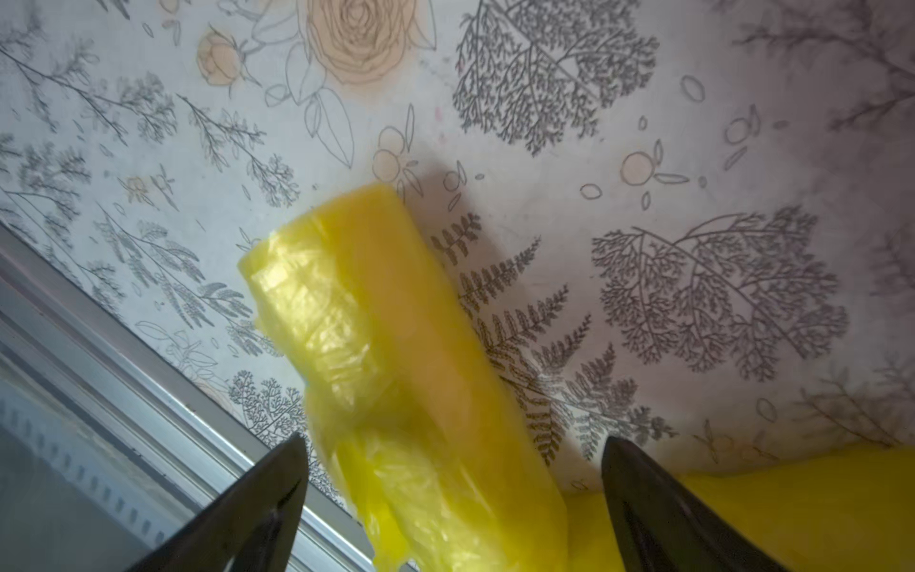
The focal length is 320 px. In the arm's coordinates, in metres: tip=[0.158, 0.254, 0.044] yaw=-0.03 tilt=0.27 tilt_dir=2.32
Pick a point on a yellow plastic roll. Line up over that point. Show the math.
Yellow plastic roll: at (430, 457)
Where the gripper would land: (453, 463)
Offset right in the image ≈ -0.005 m
Offset up in the image ≈ 0.007 m
Image right, in the arm's axes = (cos(yaw), sin(yaw)) = (cos(-0.03), sin(-0.03)) = (1.000, -0.030)
Image up, in the arm's axes = (-sin(yaw), cos(yaw)) = (0.030, 1.000)
Move = offset right · image right + offset up · image up = -0.005 · (1.000, -0.030) + 0.007 · (0.030, 1.000) = (-0.005, 0.007) m
Target = tip + move = (0.158, 0.254) + (-0.005, 0.007) = (0.153, 0.261) m
Distance to move = √((-0.005)² + 0.007²) = 0.009 m
Already lined up (within 0.02 m)? 0.009 < 0.02, so yes
